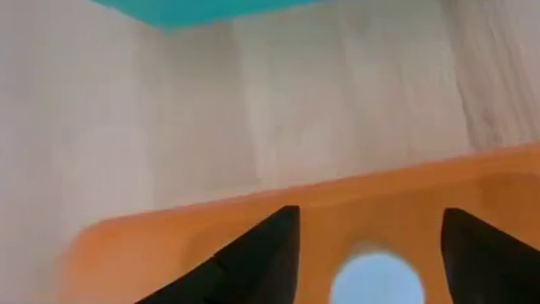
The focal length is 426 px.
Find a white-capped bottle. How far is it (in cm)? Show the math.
Location: (378, 301)
Opposite edges: (329, 301), (425, 301)
Span in pixels = 425 - 329 = 96 px
Actual span: about 2.7 cm
Distance = focal length * actual span / span in pixels = 426 * 2.7 / 96 = 12.0 cm
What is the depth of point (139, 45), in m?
0.20
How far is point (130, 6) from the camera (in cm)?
16.2
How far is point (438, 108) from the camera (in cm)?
18.9
